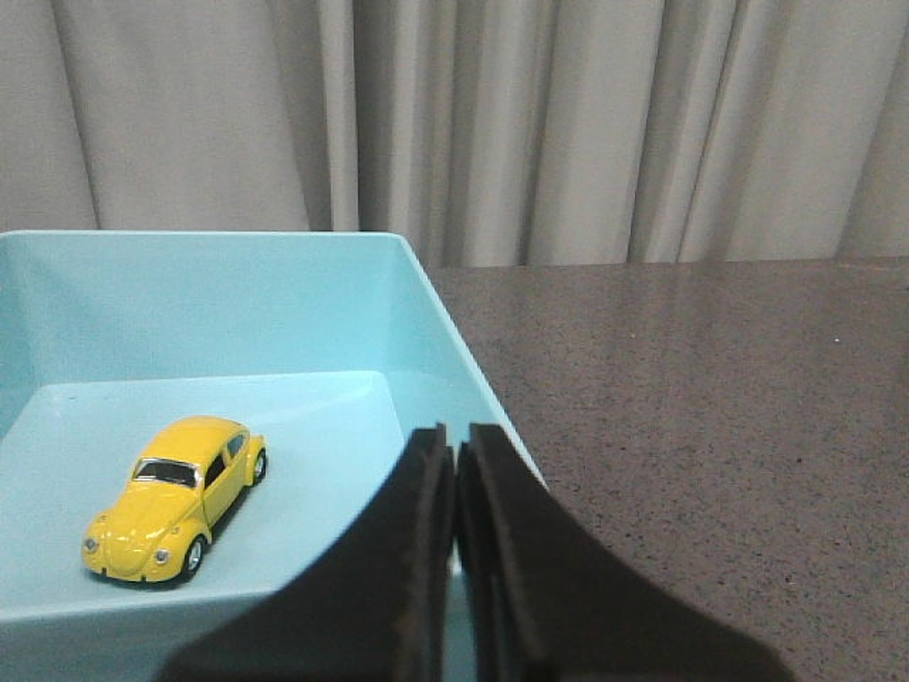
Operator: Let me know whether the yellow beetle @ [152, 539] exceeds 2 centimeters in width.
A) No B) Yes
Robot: B)
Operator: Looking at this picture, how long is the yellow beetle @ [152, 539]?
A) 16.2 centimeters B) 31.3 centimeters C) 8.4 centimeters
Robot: C)
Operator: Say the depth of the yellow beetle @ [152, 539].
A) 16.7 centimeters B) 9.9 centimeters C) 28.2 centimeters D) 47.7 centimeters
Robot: C)
